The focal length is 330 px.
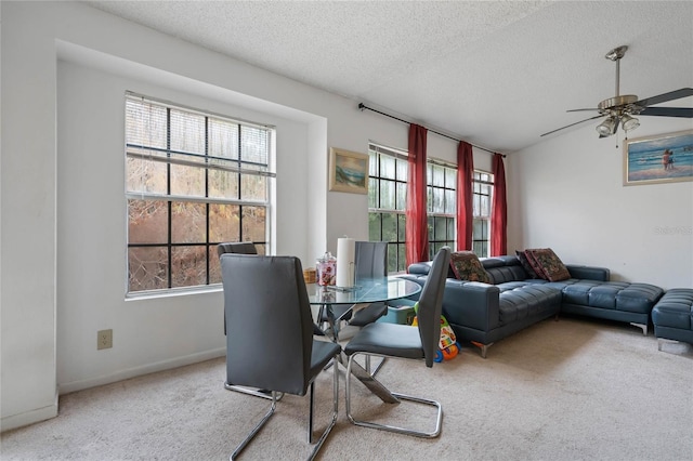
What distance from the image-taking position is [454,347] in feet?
9.30

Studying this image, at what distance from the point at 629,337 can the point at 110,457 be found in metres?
4.39

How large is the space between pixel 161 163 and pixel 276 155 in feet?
3.23

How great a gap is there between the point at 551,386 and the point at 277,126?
3053 mm

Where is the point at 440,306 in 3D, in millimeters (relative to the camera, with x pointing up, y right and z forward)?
(-409, 502, 1789)

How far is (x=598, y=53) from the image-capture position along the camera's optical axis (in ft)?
10.1

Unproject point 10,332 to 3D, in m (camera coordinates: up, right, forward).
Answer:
(-0.54, -1.78, 1.77)

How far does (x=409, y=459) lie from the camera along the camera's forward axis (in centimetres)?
154

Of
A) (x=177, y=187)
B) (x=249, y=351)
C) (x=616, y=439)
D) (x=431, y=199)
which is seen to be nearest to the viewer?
(x=249, y=351)

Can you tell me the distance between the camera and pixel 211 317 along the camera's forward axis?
2740 mm

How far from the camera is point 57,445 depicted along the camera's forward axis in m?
1.62

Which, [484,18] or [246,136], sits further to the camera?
[246,136]

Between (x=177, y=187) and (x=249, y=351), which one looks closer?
(x=249, y=351)

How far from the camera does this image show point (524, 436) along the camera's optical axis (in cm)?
172

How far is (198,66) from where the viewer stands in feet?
8.02

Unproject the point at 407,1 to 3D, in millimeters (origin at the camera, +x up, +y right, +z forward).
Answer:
(1448, 387, 2109)

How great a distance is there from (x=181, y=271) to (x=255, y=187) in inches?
37.8

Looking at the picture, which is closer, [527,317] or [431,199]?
[527,317]

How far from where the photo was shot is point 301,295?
136 cm

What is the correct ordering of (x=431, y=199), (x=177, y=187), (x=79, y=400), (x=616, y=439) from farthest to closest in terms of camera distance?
(x=431, y=199) > (x=177, y=187) > (x=79, y=400) > (x=616, y=439)

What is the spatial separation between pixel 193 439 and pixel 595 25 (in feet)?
13.1

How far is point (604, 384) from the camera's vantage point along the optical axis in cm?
233

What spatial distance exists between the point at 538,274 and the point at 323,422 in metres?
3.85
